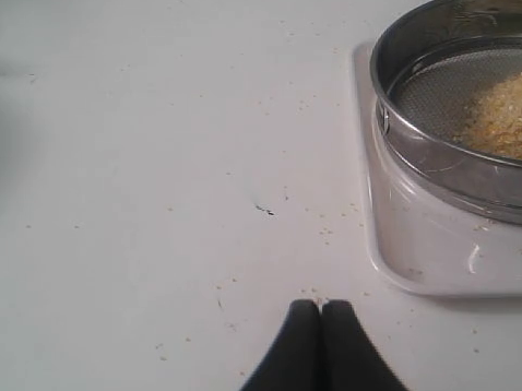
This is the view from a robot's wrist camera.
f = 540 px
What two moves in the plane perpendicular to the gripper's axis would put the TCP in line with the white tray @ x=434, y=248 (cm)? 7 to the right / 6 down
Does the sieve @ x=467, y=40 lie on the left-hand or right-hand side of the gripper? right
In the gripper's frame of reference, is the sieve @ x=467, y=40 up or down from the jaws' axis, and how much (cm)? 4 up
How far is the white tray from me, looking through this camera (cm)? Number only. 30
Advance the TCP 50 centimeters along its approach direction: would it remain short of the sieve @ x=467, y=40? no
